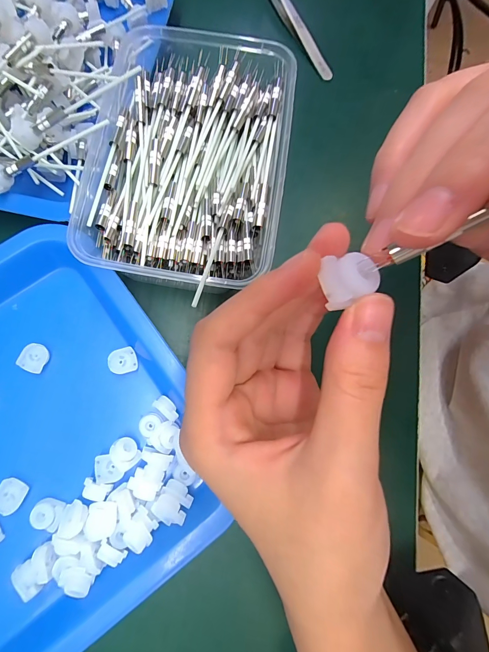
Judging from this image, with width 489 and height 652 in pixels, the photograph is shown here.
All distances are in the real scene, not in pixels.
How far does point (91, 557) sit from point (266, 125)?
0.928 feet

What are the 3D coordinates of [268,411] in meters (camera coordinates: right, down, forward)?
(0.008, 0.036, 0.132)

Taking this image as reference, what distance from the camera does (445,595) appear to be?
0.181 meters

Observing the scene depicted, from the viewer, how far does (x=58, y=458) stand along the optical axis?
7.37 inches

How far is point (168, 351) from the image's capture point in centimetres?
18.8

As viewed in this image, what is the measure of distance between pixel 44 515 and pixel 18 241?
6.85 inches

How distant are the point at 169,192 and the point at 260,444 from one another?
16.0cm

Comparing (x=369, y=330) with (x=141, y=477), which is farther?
(x=141, y=477)

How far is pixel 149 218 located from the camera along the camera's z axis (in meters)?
0.186

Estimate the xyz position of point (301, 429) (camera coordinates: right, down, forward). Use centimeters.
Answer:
(2.2, 4.4, 13.6)

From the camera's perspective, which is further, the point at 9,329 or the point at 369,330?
the point at 9,329

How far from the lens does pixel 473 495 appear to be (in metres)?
0.324

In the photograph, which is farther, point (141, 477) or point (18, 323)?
point (18, 323)

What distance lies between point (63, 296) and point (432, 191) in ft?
0.710

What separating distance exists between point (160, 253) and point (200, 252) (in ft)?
0.083

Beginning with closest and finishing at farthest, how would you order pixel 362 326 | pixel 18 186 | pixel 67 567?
pixel 362 326 → pixel 67 567 → pixel 18 186

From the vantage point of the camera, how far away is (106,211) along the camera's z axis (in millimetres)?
180

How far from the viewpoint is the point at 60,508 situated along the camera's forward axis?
177 mm

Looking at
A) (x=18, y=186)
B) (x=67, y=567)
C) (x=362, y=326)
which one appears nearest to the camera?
(x=362, y=326)

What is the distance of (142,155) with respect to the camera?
0.192 metres

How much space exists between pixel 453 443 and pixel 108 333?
0.365 metres

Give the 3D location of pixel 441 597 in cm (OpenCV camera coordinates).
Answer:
(10.0, 14.4, 18.1)

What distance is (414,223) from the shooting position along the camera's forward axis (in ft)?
0.268
